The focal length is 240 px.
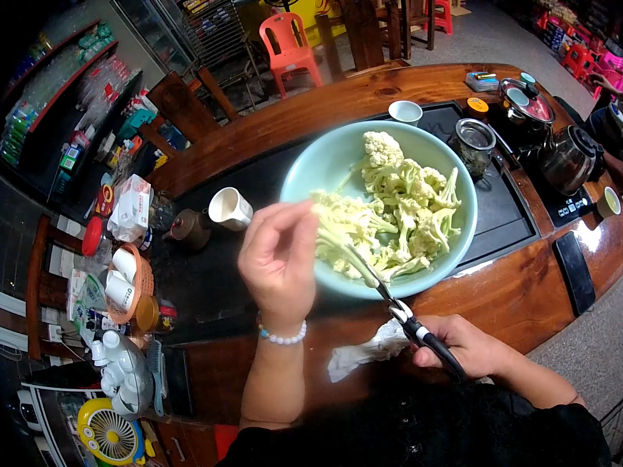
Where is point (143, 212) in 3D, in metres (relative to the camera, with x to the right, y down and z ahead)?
(-0.413, -0.055, 0.480)

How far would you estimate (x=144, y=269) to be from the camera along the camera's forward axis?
50.3 cm

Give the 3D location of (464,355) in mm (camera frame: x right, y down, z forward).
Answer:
(151, 122, 182)

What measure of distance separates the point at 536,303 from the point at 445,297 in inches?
7.80

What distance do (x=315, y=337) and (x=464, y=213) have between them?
310mm

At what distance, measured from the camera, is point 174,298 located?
0.521 m

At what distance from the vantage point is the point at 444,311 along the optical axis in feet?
1.068

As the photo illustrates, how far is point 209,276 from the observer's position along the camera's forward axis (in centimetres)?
50.6

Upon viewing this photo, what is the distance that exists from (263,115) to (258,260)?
0.568 metres

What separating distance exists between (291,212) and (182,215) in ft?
1.248

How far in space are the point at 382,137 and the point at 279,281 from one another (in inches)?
12.27

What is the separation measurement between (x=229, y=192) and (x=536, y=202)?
2.192ft

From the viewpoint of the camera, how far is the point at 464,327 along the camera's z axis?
0.203m

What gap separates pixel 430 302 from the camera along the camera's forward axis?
338 mm

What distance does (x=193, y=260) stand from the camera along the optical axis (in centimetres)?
53.7

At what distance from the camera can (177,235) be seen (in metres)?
0.479

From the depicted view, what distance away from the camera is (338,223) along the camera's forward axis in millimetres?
381

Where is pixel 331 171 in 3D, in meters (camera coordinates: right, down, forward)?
(0.037, -0.120, 0.455)
